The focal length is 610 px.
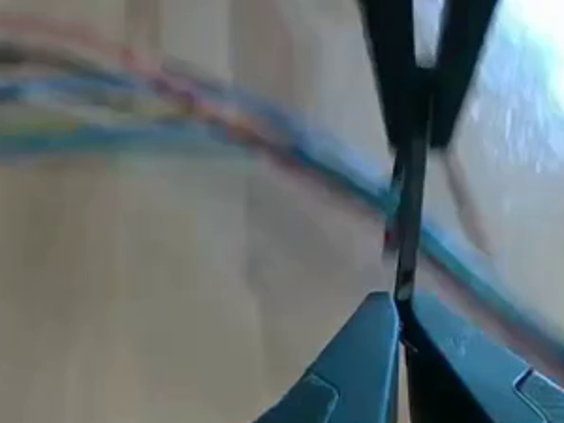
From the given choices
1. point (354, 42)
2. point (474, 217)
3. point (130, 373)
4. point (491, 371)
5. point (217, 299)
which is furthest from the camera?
point (354, 42)

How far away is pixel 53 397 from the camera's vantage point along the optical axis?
0.158m

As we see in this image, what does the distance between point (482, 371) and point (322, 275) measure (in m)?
0.135

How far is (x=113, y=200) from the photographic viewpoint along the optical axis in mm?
199

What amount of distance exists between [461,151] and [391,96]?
0.503 ft

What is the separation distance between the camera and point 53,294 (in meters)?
0.174

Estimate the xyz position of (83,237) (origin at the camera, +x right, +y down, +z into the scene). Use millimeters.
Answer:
(-58, 8, 188)

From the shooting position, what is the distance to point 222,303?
0.618 feet

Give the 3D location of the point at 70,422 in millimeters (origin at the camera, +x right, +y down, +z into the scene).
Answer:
(-52, 52, 156)

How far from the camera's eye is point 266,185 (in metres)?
0.223

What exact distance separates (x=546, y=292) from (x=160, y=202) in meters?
0.153

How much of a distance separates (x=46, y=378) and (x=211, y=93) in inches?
4.96

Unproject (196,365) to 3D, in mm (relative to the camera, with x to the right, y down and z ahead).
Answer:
(-24, 44, 174)

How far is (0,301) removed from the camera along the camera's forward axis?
0.554 ft

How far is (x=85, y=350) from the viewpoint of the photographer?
16.7 cm

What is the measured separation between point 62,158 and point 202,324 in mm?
71

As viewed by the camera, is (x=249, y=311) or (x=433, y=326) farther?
(x=249, y=311)

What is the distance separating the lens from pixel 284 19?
29.0 centimetres

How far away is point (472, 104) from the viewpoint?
0.298 metres

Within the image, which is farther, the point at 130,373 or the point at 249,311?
the point at 249,311

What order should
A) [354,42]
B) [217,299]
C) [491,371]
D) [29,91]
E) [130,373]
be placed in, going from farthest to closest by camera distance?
1. [354,42]
2. [29,91]
3. [217,299]
4. [130,373]
5. [491,371]

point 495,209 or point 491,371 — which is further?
point 495,209
